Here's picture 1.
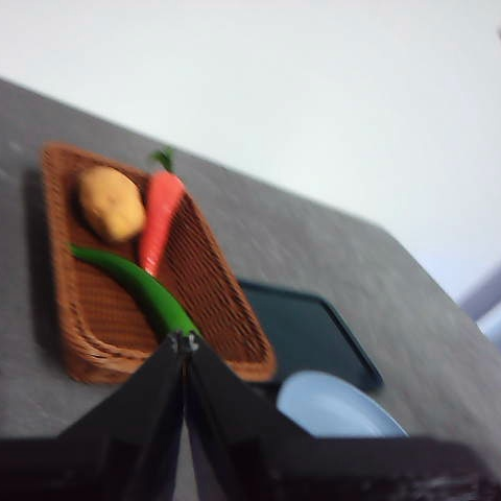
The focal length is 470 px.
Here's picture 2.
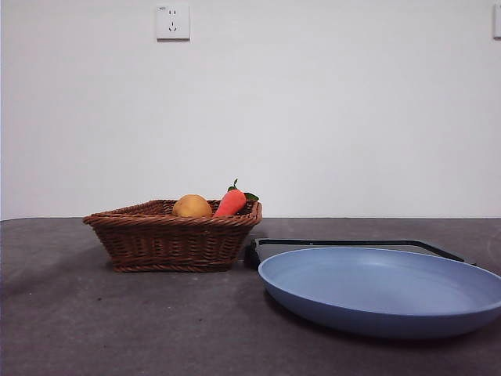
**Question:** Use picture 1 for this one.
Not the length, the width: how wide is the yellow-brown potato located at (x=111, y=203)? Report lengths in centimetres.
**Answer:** 6.3 cm

